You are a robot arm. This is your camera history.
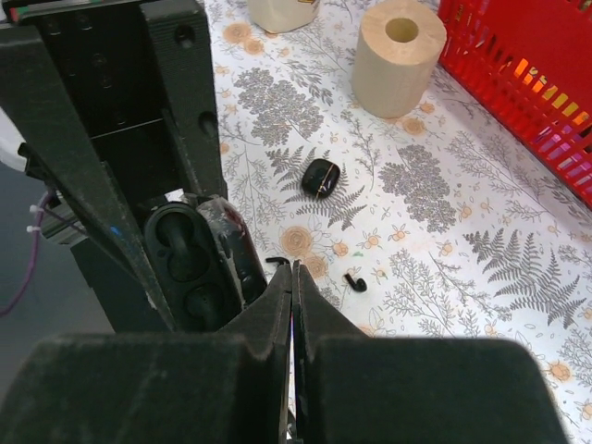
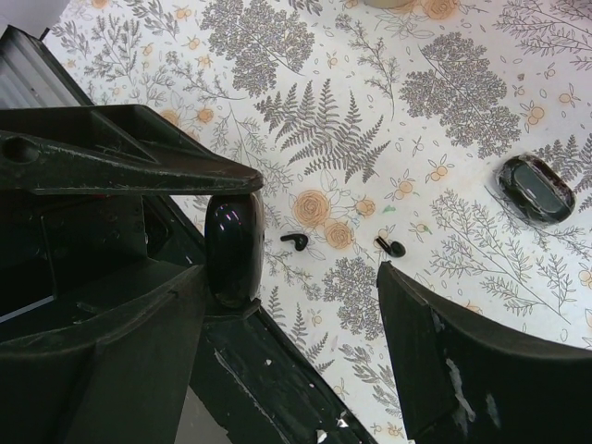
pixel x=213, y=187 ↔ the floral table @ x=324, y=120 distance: 27.8 cm
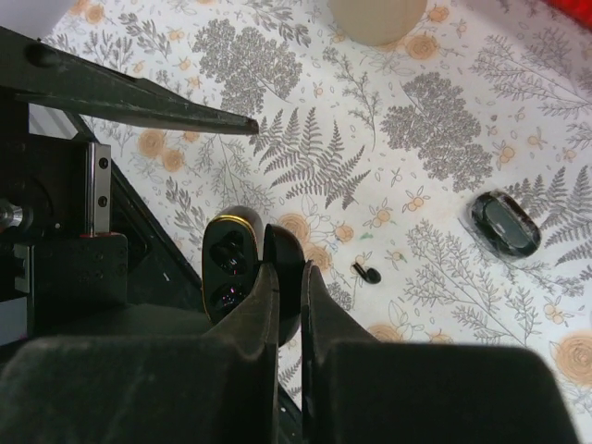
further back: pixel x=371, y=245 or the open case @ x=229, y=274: pixel x=371, y=245
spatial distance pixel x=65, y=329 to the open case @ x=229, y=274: 7.8 cm
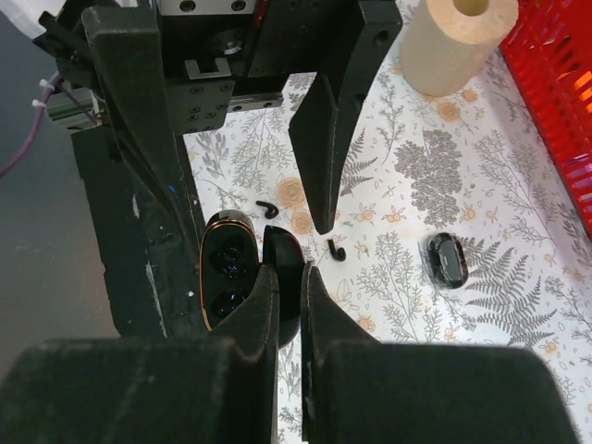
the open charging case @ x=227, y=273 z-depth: 15.2 cm
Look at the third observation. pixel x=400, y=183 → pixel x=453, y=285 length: 11.3 cm
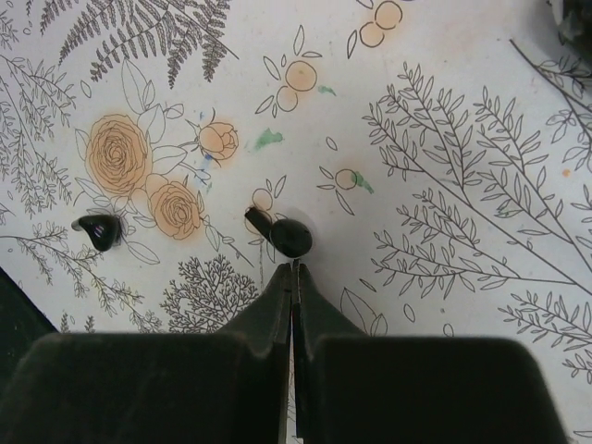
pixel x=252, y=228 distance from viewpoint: 15.7 cm
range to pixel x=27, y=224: 20.5 cm
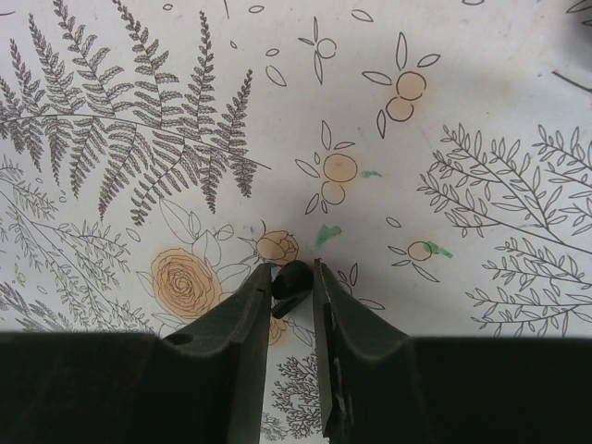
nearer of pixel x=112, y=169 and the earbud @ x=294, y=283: the earbud @ x=294, y=283
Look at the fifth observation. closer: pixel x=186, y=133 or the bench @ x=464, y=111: the bench @ x=464, y=111
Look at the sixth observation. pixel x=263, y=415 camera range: 19.0 cm
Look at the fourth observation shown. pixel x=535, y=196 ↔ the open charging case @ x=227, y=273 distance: 46.2 cm
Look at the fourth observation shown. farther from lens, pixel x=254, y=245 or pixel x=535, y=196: pixel x=535, y=196
